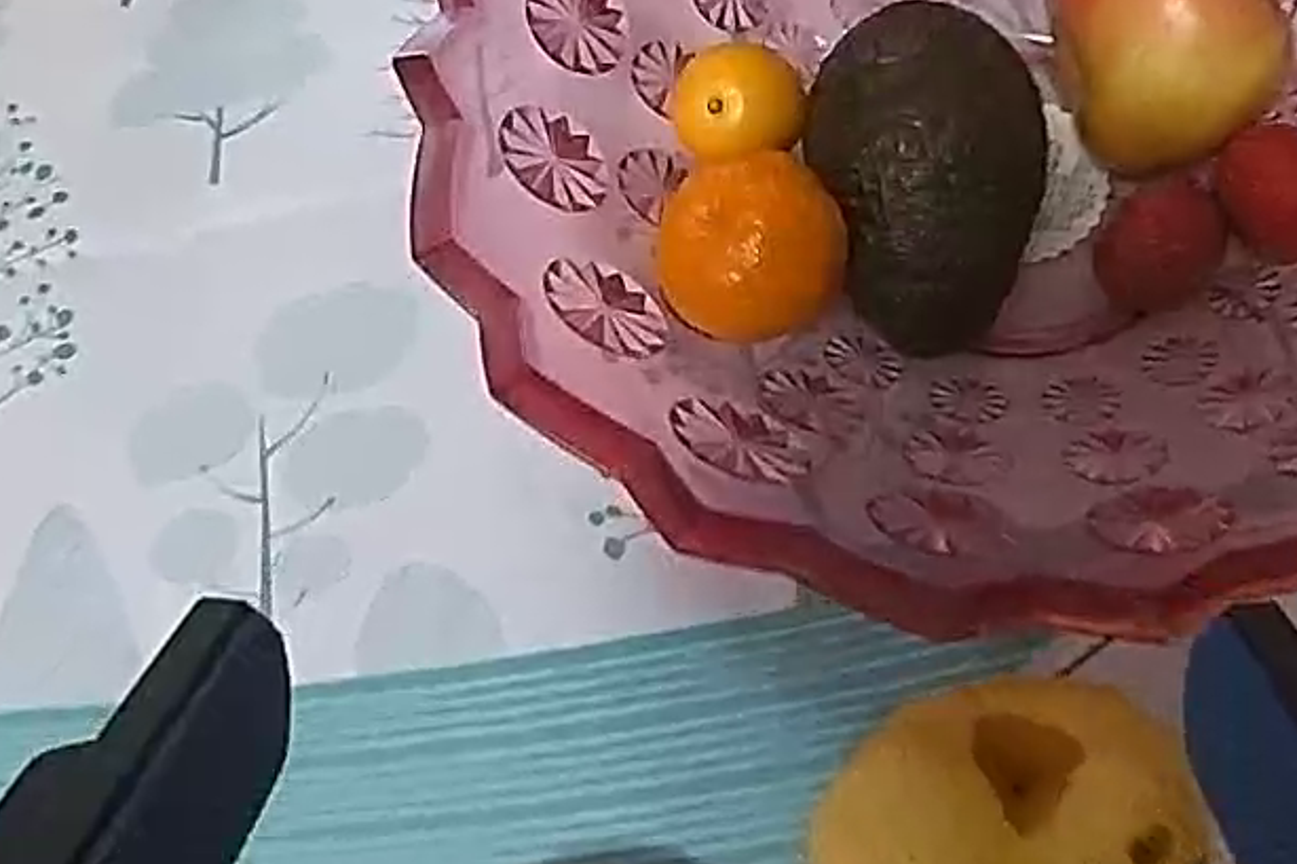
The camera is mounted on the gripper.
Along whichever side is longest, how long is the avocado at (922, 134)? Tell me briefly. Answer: Around 3.0 inches long.
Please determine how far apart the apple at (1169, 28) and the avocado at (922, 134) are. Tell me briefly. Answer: Best guess: 2.5 inches.
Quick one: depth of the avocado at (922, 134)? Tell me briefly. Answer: 11.0 inches from the camera.
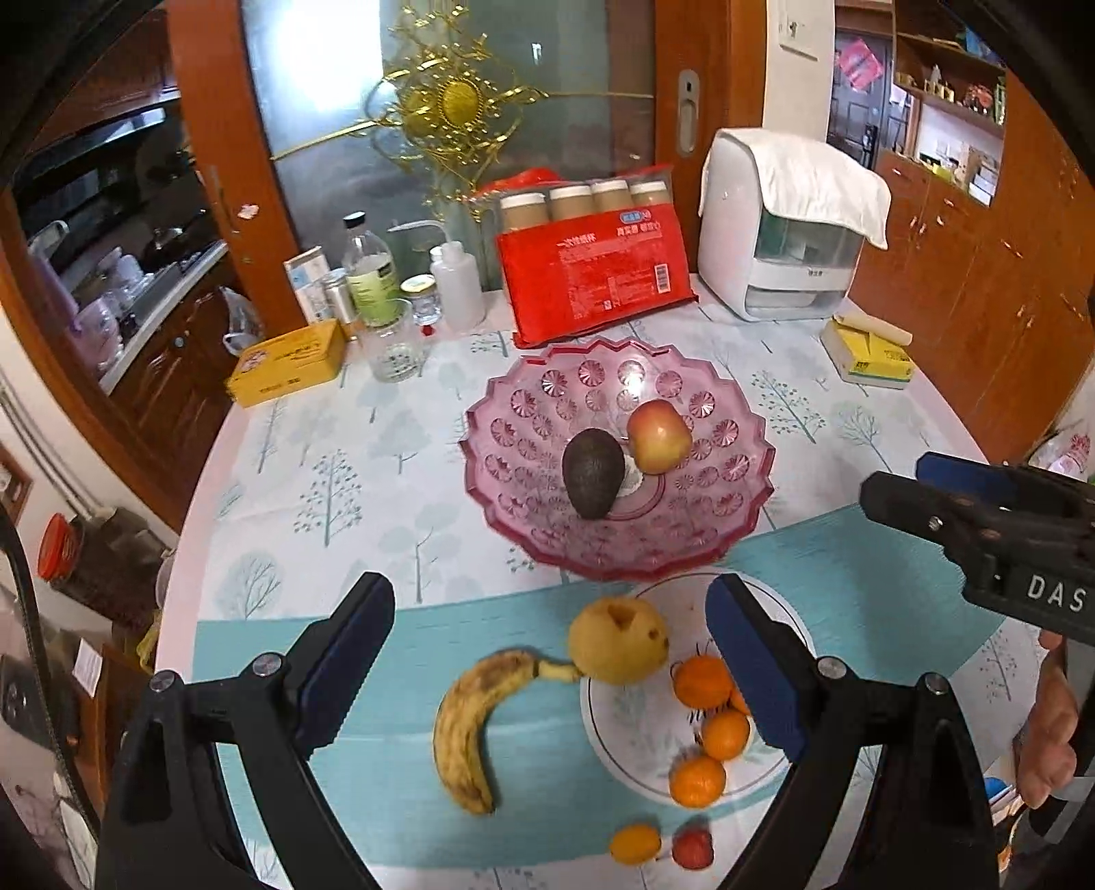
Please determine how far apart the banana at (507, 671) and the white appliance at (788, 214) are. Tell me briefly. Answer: Best guess: 23.1 inches.
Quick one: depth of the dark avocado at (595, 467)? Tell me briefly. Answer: 14.1 inches from the camera.
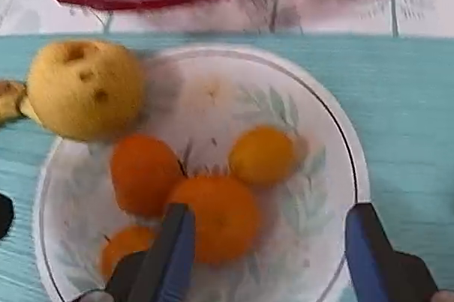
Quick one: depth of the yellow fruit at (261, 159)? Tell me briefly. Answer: 8.8 inches from the camera.
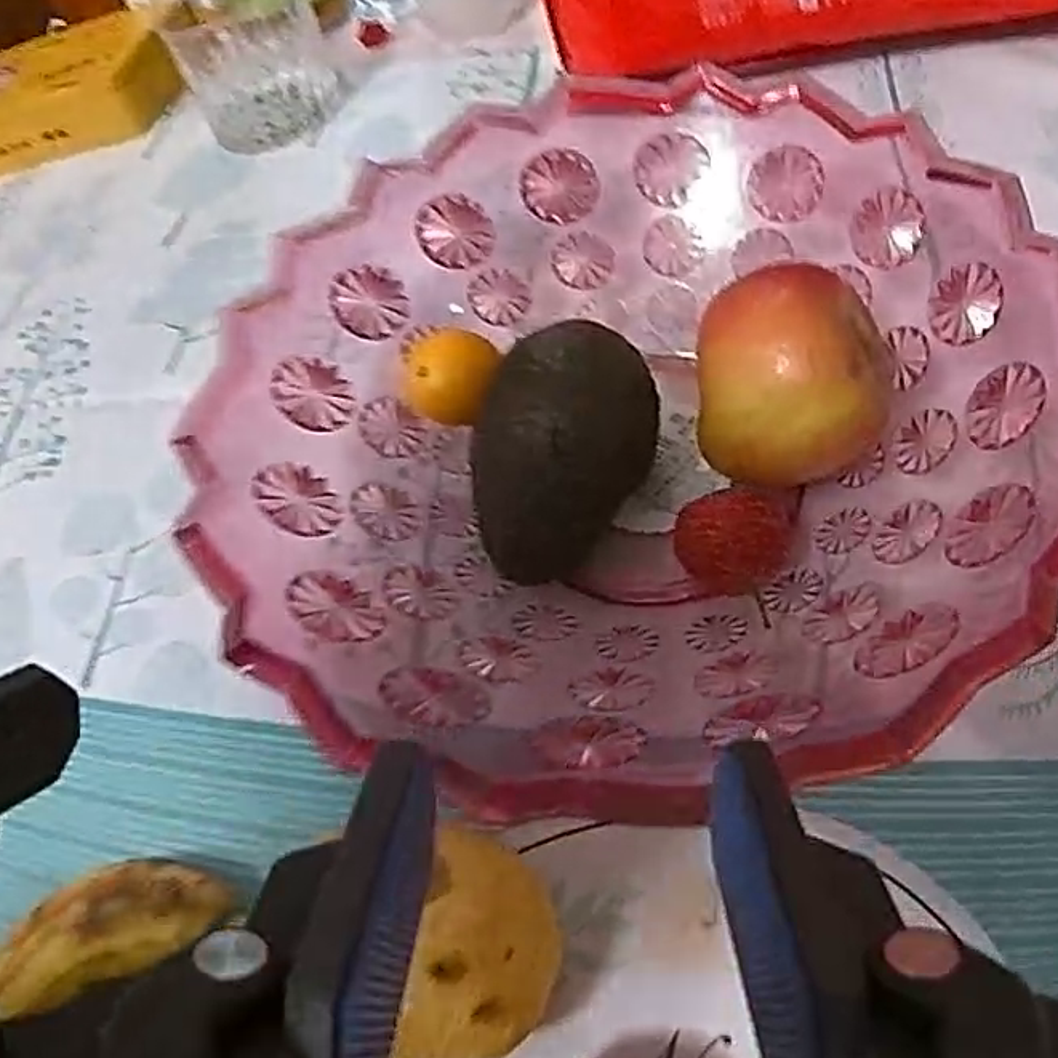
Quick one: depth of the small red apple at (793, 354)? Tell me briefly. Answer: 10.5 inches from the camera.
